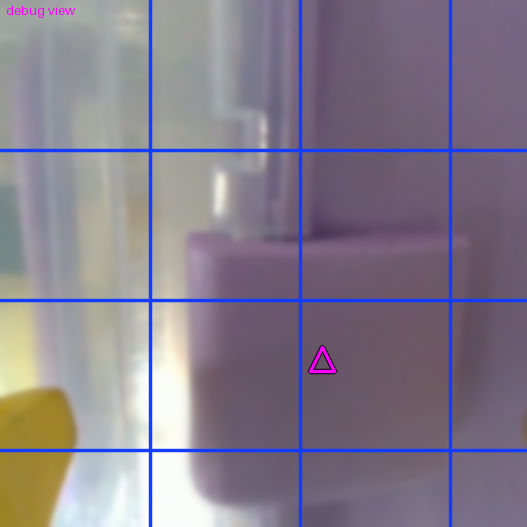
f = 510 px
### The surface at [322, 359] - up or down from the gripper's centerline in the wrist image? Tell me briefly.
Up, toward the surface at [322, 359].

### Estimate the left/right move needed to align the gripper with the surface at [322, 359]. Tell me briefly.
Estimate: 0.3 cm to the right.

